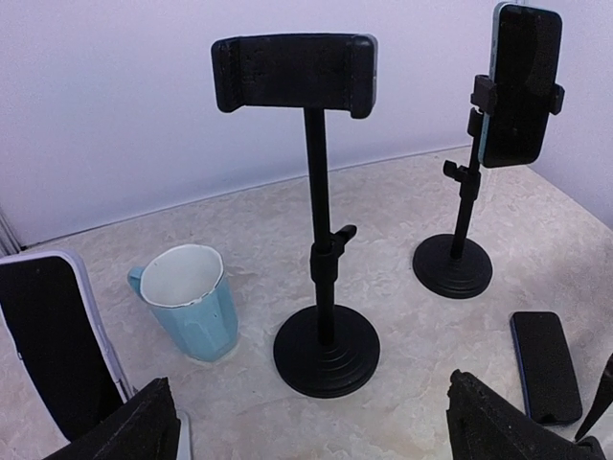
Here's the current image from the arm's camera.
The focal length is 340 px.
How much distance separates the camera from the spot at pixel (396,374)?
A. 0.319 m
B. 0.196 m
A
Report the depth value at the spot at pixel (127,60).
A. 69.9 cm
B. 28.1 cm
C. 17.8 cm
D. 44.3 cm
D
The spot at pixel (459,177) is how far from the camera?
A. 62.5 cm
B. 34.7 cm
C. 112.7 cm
B
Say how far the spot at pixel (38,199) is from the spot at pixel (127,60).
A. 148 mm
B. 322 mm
B
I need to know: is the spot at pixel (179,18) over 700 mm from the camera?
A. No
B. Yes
A
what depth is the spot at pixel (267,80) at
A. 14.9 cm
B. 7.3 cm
A
